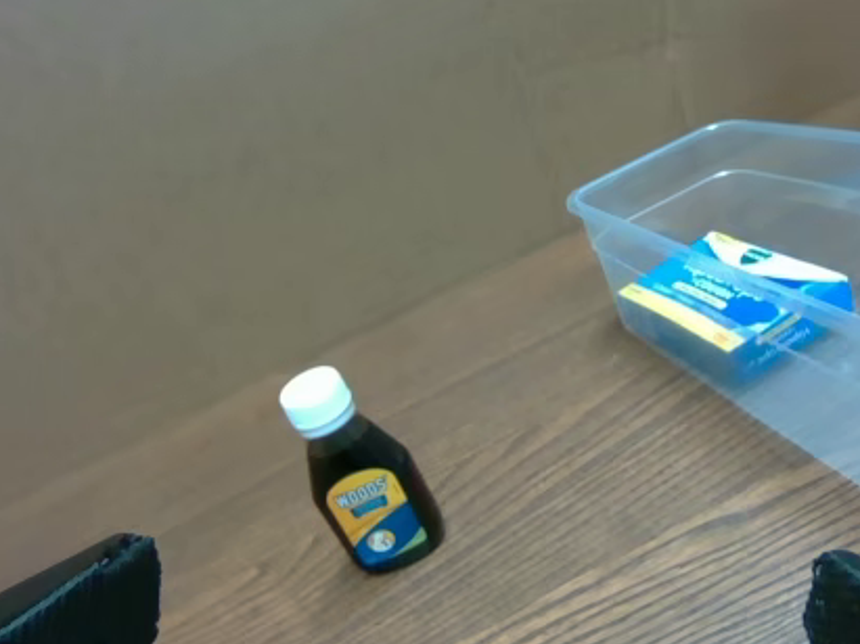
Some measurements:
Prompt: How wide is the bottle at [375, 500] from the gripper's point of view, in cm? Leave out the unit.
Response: 5

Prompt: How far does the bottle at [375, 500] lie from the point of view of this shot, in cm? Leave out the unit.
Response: 33

